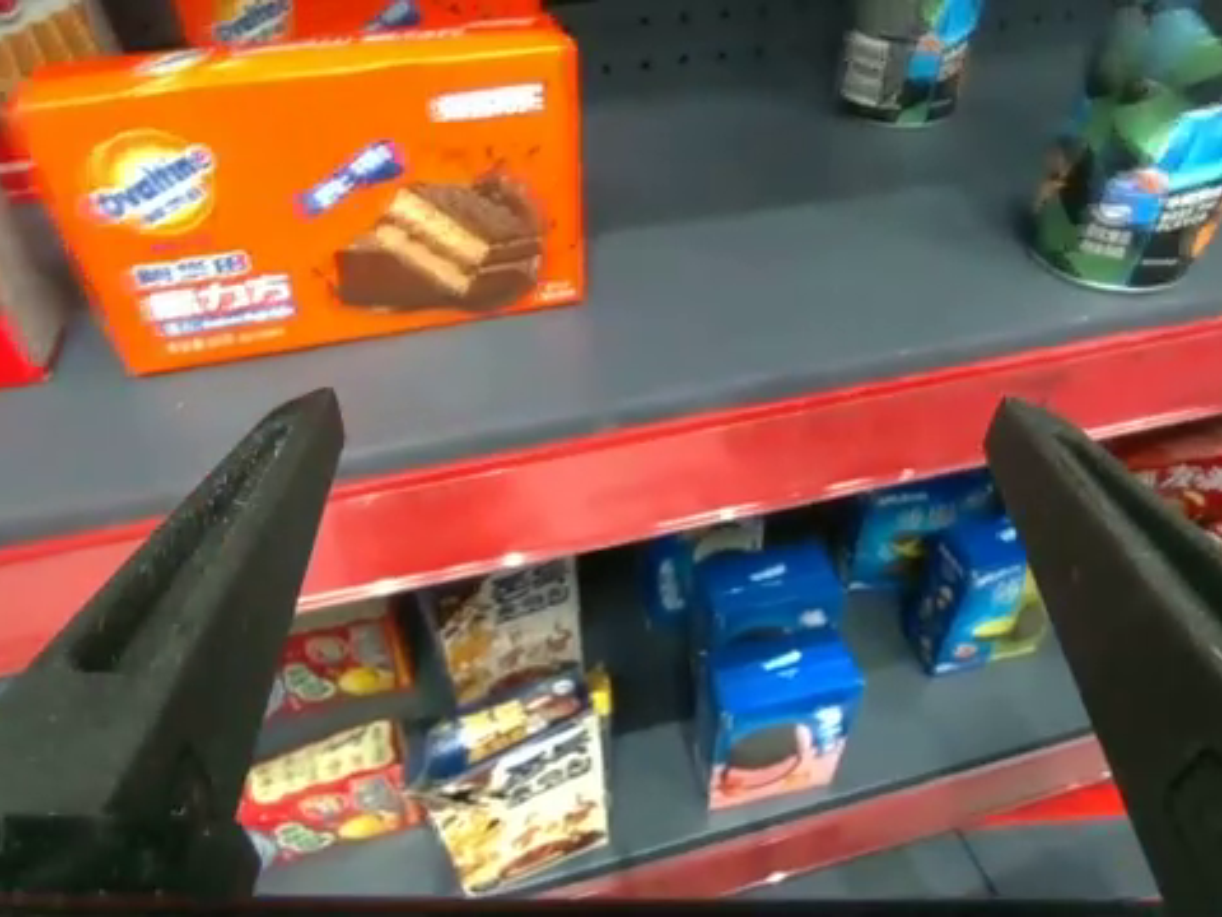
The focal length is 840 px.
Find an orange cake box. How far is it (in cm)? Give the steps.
Location: (311, 192)
Edge pixels: (57, 225), (575, 160)
Size in pixels = sqrt((575 - 57)^2 + (225 - 160)^2) = 522 px
Physical size ≈ 17.0 cm
Depth = focal length * physical size / size in pixels = 840 * 17.0 / 522 = 27.4 cm
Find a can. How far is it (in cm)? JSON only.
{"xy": [1195, 67], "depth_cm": 28.7}
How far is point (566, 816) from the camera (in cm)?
53.9
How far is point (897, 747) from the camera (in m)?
0.638
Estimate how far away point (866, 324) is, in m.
0.328
